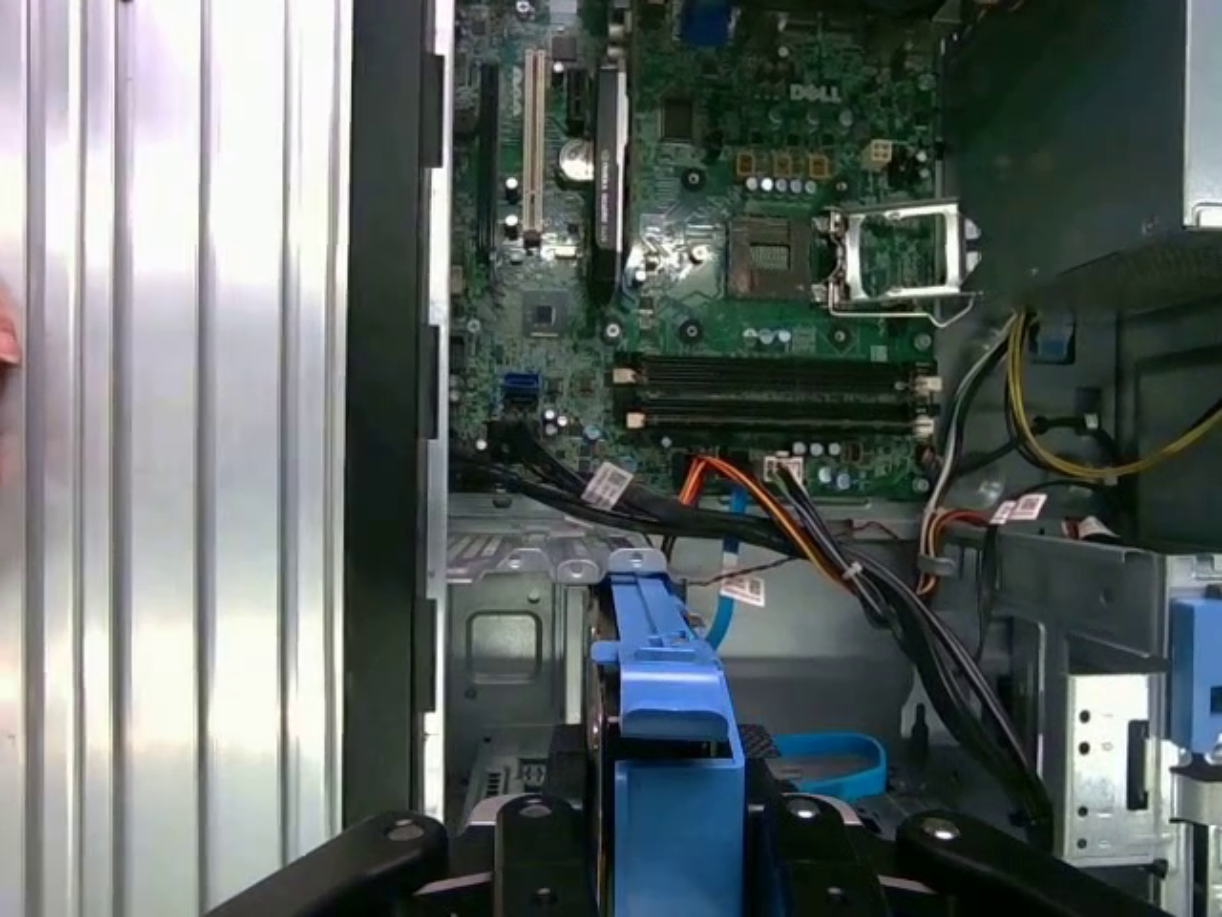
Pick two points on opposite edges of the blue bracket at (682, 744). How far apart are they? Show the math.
Physical size ≈ 1.8 cm
Endpoints: (625, 750), (739, 740)
Size in the image = √((739 − 625)² + (750 − 740)²) = 114 px
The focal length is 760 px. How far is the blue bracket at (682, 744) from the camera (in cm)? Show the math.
Distance from the camera = focal length × physical size / size in the image = 760 × 1.8 / 114 = 12.0 cm
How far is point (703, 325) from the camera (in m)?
0.374
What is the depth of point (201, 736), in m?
0.371
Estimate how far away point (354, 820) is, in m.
0.204
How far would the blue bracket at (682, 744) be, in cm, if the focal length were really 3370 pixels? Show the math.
Distance from the camera = focal length × physical size / size in the image = 3370 × 1.8 / 114 = 53.2 cm
